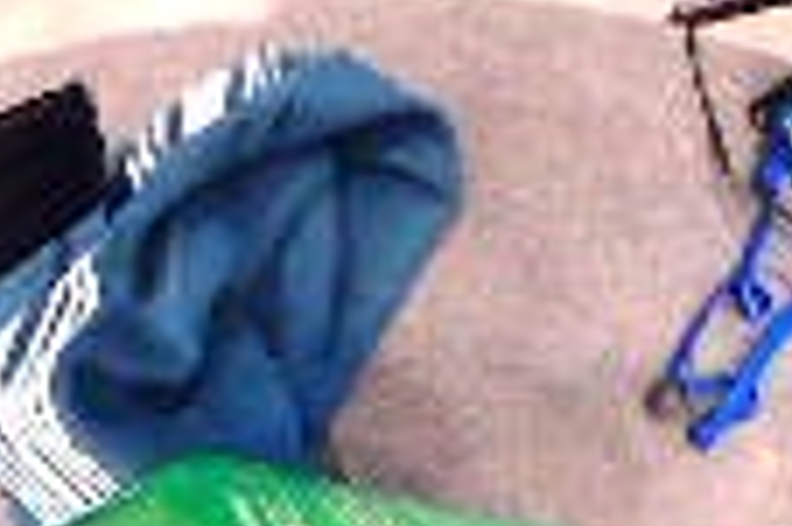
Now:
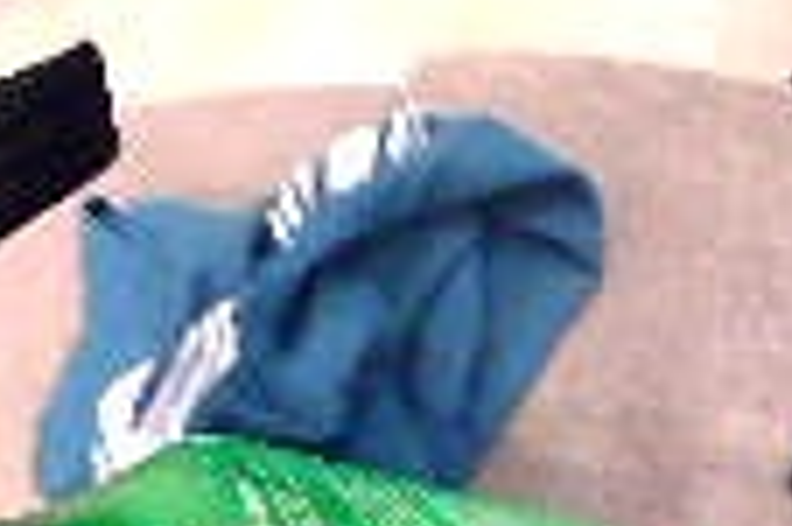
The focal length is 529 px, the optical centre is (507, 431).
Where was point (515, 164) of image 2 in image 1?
[369, 100]
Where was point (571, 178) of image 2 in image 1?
[425, 113]
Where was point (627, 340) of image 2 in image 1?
[484, 269]
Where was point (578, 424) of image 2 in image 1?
[432, 349]
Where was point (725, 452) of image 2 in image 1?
[579, 374]
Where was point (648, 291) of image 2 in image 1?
[503, 220]
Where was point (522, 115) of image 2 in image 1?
[381, 51]
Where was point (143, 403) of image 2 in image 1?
[16, 356]
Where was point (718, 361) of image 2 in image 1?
[572, 286]
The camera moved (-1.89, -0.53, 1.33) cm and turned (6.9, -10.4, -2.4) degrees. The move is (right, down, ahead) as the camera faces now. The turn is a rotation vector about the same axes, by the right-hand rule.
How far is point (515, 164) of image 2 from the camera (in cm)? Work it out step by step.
Match in image 1: (369, 100)
Lens distortion: too large to triangulate
Depth by eye: about 19.2 cm
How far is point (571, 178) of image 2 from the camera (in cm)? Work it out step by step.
Match in image 1: (425, 113)
Lens distortion: too large to triangulate
Depth by eye: about 20.6 cm
